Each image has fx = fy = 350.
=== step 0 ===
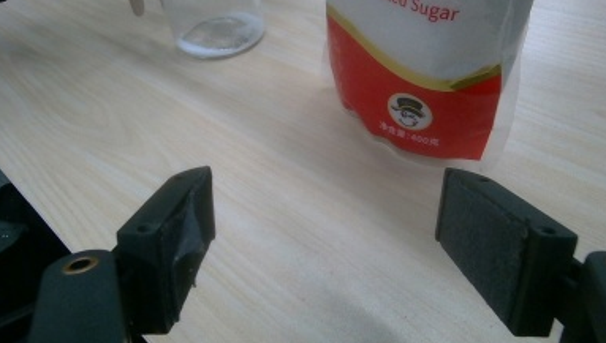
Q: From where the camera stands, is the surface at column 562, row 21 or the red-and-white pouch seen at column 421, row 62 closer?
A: The red-and-white pouch seen at column 421, row 62, I think.
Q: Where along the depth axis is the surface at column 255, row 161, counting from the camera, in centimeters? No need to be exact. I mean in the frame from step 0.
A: I'd say 21 cm.
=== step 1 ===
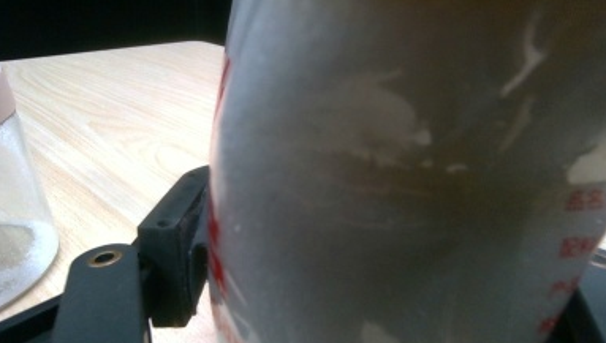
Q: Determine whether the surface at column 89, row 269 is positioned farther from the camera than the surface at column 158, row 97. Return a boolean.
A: False
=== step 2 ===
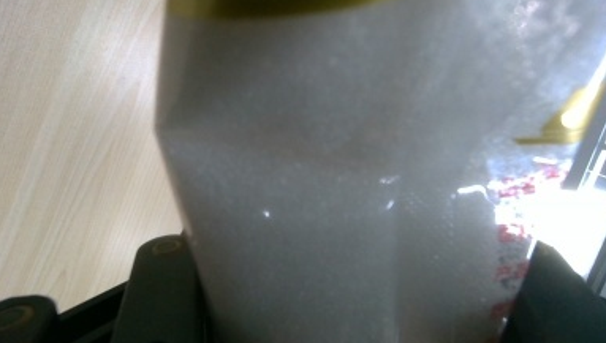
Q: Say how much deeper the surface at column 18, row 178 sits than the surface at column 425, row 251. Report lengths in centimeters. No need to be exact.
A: That's about 11 cm.
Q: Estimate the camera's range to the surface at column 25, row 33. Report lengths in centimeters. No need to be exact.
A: Somewhere near 15 cm.
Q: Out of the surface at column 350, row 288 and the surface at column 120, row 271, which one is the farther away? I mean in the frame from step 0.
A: I'd go with the surface at column 350, row 288.
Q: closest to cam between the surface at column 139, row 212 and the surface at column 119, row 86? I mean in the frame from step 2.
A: The surface at column 119, row 86.
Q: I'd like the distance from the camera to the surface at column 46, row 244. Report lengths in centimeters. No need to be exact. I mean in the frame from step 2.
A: It's about 21 cm away.
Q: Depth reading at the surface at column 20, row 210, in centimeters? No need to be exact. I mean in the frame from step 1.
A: Its depth is about 14 cm.
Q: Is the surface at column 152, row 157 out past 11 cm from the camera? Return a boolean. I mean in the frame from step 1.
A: True
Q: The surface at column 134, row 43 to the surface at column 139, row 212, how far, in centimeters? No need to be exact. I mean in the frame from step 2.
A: Estimated: 16 cm.
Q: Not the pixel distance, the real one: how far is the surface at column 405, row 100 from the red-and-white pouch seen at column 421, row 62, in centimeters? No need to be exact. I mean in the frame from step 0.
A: Somewhere around 2 cm.
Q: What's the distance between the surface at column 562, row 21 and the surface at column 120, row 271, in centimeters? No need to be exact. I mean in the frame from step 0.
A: Around 35 cm.
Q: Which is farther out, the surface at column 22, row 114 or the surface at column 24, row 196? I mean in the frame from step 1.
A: The surface at column 22, row 114, I'd say.
